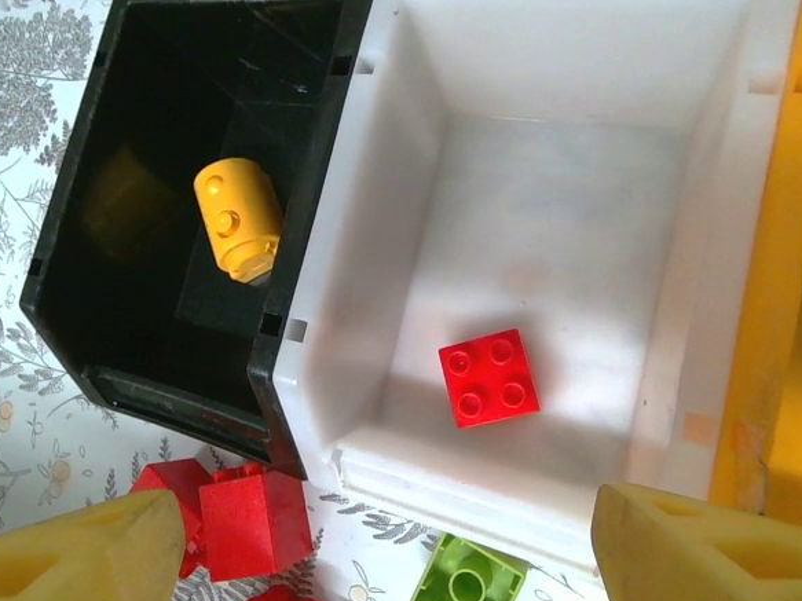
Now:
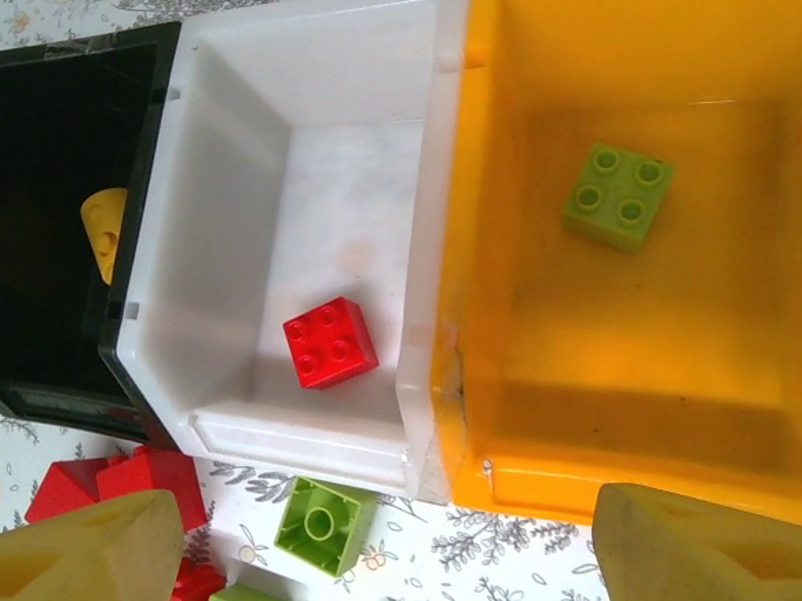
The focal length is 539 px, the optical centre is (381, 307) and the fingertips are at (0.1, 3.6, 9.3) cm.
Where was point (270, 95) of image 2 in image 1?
[450, 76]
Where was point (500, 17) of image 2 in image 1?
out of view
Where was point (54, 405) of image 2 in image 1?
[155, 402]
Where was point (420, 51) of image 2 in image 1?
[697, 52]
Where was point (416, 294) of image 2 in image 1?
[704, 377]
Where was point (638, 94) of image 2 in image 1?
out of view
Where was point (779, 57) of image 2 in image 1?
out of view
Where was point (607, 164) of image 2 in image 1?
out of view
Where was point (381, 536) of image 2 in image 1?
out of view
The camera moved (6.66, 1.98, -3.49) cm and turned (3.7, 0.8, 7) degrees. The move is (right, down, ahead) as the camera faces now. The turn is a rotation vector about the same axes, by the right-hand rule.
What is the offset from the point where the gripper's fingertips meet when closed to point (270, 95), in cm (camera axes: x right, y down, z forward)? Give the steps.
In image 1: (450, 76)
Lens distortion: small
Corrected for the turn = (450, 76) rotated by (-3.7, -0.8, -7) degrees = (415, 110)
Disparity in x = 415 − 270 = 145 px
Pixels from centre = 415 − 381 = 34 px
Depth = (focal length × move right − pixels from centre × move ahead) / disparity = (539 × 6.66 − 34 × (-3.49)) / 145 = (3589.74 − (-118.66)) / 145 = 3708.4 / 145 = 25.6 cm
Right of the camera = (x − centre x) × depth / focal length = (270 − 381) × 25.6 / 539 = -5.3 cm
Down from the camera = (y − centre y) × depth / focal length = (95 − 307) × 25.6 / 539 = -10.1 cm
Offset = (right, down, depth) − fingertips = (-5.3, -10.1, 25.6) − (0.1, 3.6, 9.3) = (-5.4, -13.7, 16.3) cm
If I closed now, would that point be between the fingertips? no
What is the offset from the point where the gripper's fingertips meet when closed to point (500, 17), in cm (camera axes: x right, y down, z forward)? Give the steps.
In image 1: out of view, so can't triangulate
Depth by eye ≈ 17.5 cm
Right of the camera = (x − centre x) × depth / focal length = (500 − 381) × 17.5 / 539 = 3.9 cm
Down from the camera = (y − centre y) × depth / focal length = (17 − 307) × 17.5 / 539 = -9.4 cm
Offset = (right, down, depth) − fingertips = (3.9, -9.4, 17.5) − (0.1, 3.6, 9.3) = (3.8, -13.0, 8.2) cm
If I closed now, would that point be between the fingertips? no
